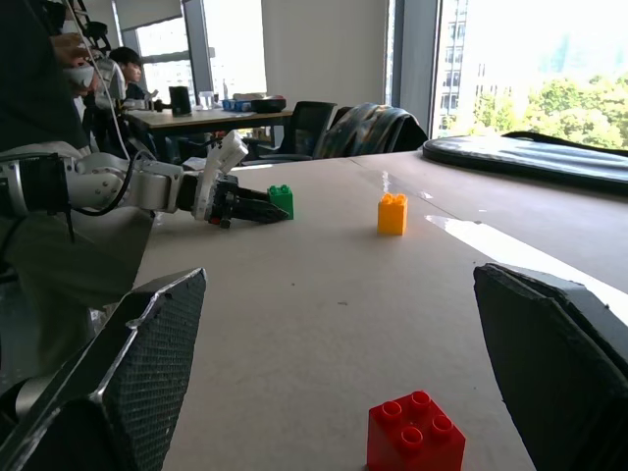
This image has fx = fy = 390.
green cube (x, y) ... 282,201
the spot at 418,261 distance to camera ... 38 centimetres
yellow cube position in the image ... 392,212
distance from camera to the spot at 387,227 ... 44 centimetres
